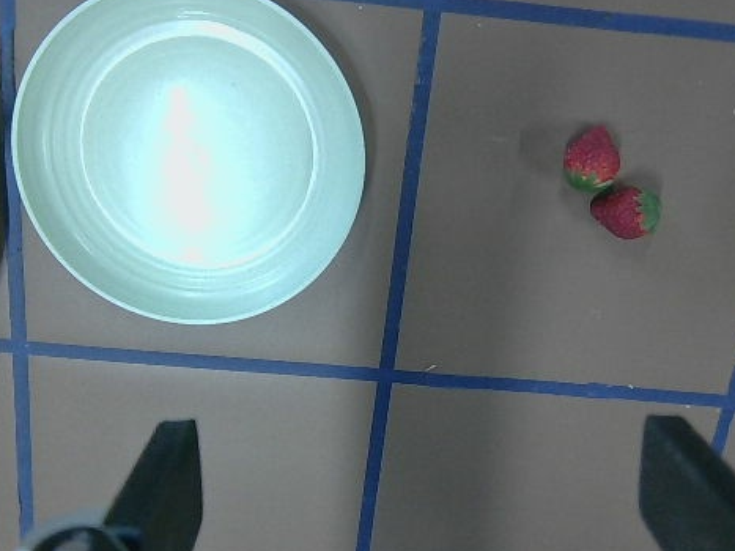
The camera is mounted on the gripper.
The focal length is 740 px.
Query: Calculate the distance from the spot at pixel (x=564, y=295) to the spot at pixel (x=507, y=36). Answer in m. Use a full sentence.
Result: The distance of the spot at pixel (x=564, y=295) from the spot at pixel (x=507, y=36) is about 0.166 m.
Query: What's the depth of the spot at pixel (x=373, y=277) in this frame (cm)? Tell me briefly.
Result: The depth of the spot at pixel (x=373, y=277) is 46.6 cm.
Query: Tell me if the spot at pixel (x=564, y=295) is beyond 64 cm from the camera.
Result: no
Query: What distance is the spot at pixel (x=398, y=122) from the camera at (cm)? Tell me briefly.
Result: The depth of the spot at pixel (x=398, y=122) is 43.3 cm.
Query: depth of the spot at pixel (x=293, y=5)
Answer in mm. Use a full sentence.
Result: In this image, the depth of the spot at pixel (x=293, y=5) is roughly 408 mm.
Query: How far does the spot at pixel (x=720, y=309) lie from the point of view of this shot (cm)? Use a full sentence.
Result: The distance from the camera to the spot at pixel (x=720, y=309) is 48.2 cm.
